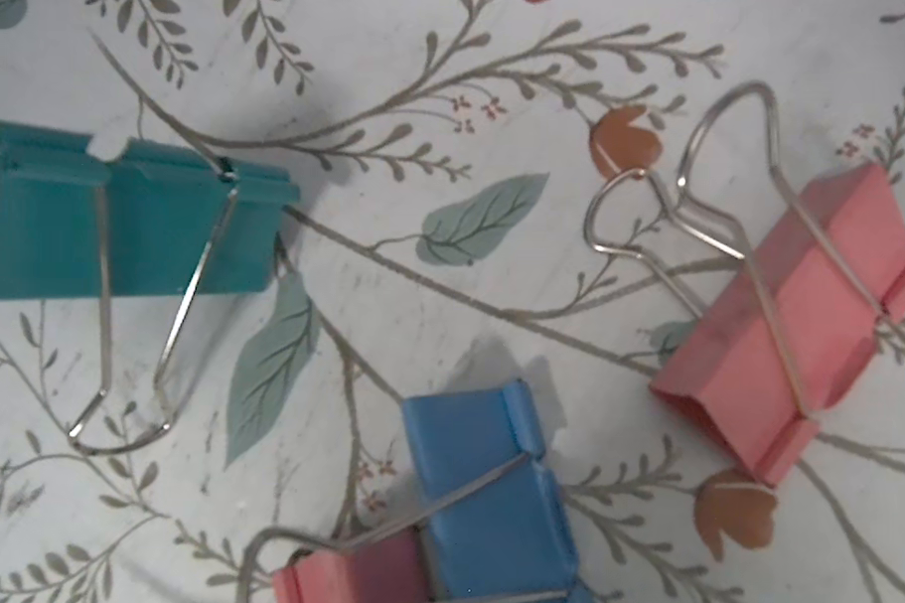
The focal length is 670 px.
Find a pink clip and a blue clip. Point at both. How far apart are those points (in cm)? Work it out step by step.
Pink clip: at (793, 317), depth ≈ 11.8 cm
Blue clip: at (492, 549), depth ≈ 11.4 cm
Difference in the image plane ≈ 6.5 cm
Depth difference = 11.8 − 11.4 = 0.4 cm
Total distance = √(difference in the image plane² + depth difference²) = √(6.5² + 0.4²) = 6.5 cm
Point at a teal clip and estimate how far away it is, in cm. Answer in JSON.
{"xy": [125, 227], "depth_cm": 11.7}
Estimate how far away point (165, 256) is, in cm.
12.5
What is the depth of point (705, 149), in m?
0.141
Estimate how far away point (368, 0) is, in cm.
16.1
